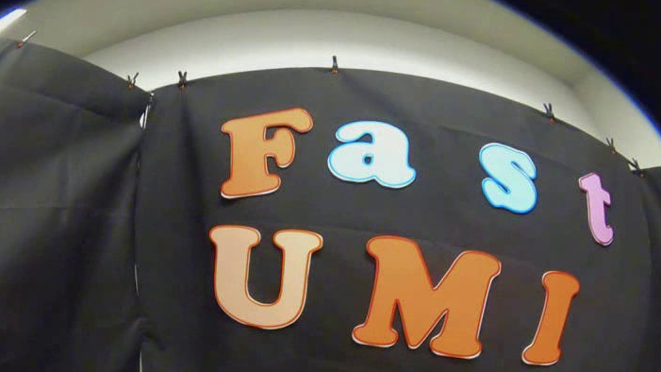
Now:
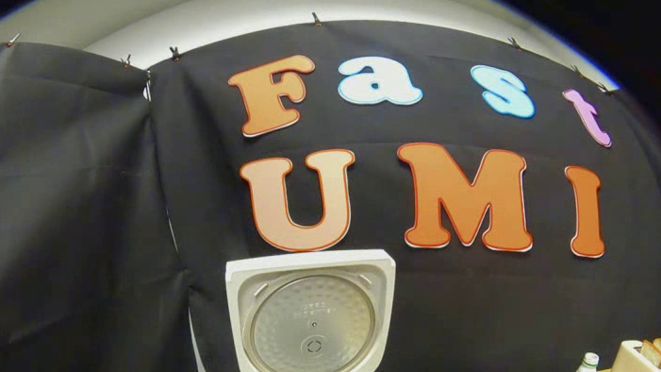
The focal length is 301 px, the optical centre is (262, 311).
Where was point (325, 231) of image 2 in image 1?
[278, 312]
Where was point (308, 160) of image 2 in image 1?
[276, 238]
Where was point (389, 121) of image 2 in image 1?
[370, 204]
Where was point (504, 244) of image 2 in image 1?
[450, 350]
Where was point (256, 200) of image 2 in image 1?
[219, 267]
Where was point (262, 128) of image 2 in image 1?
[240, 191]
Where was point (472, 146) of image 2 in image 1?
[448, 245]
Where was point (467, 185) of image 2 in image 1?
[429, 288]
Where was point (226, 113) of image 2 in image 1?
[211, 164]
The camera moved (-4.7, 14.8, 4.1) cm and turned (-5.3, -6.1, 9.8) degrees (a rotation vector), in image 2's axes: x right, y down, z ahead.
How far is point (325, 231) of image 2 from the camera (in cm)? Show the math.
Same point in image 1: (278, 312)
Lens distortion: too large to triangulate
Depth ≈ 76.9 cm
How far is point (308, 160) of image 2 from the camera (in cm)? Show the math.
Same point in image 1: (276, 238)
Lens distortion: too large to triangulate
Depth ≈ 71.9 cm
